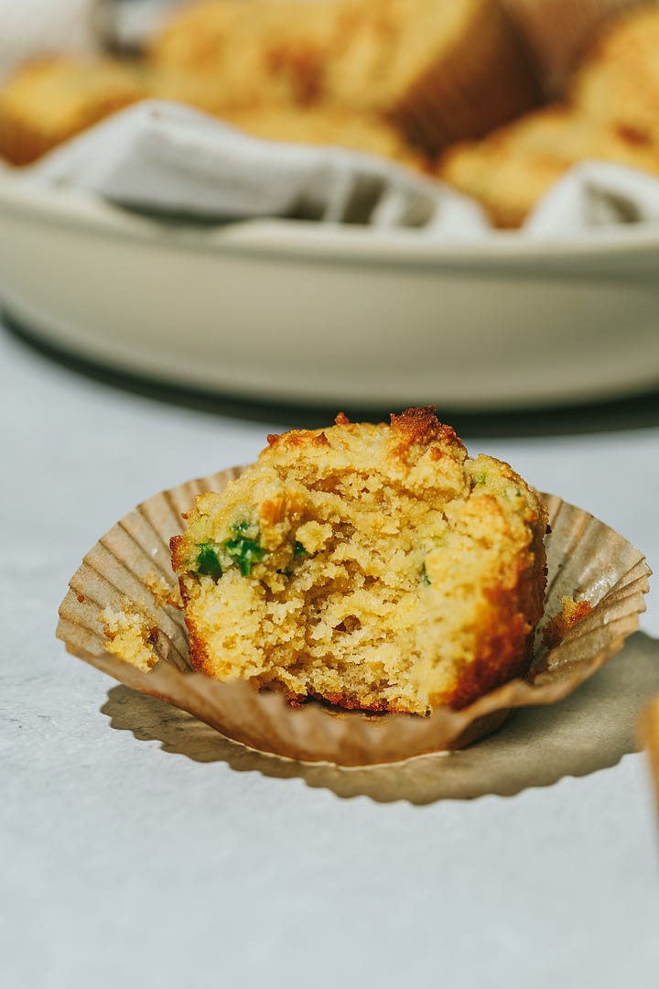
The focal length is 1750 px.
- Compare the depth of the folded cloth in dish near column 244, row 176 and the brown paper muffin liner near column 319, row 725. Which is farther?
= folded cloth in dish
- the depth at the cornbread muffin near column 367, row 570 in cm?
= 31.9
- Compare the depth of the spot at pixel column 122, row 384 and the spot at pixel column 615, row 291; which is closer to the camera?
= spot at pixel column 615, row 291
- What is the true 3D distance from the brown paper muffin liner near column 319, row 725 to the cornbread muffin near column 367, row 570 in cm?
= 3.7
- Determine whether the spot at pixel column 89, row 698 is positioned at a distance of less than 18 cm from the camera. Write 1 for yes and 0 for no.
= 0
- How far does the spot at pixel column 554, row 816 lie from the point of view of this shot in cm?
= 29.1
